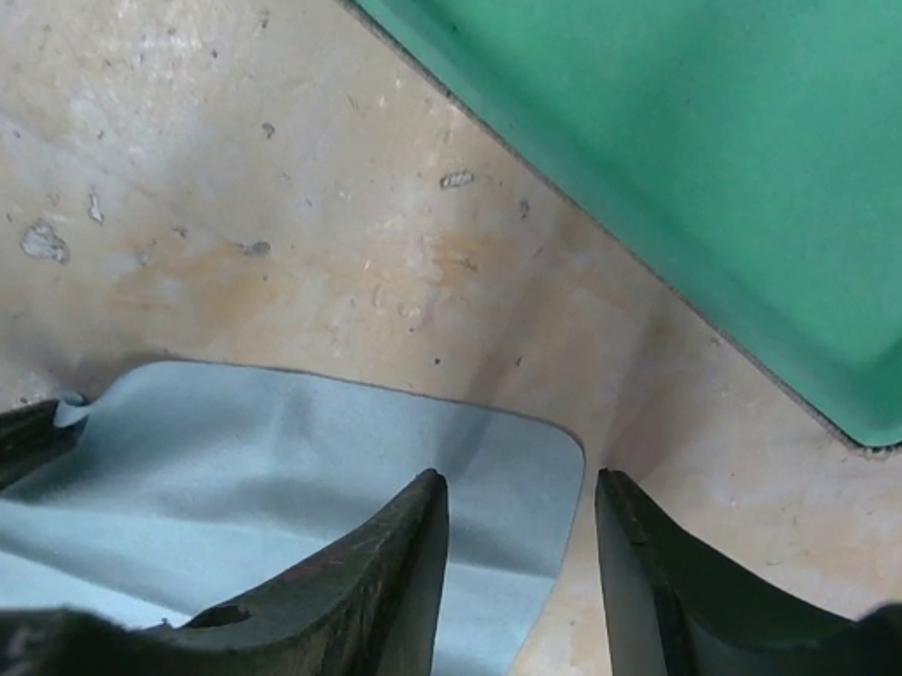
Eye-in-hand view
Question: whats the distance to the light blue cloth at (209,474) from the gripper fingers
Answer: 7.3 centimeters

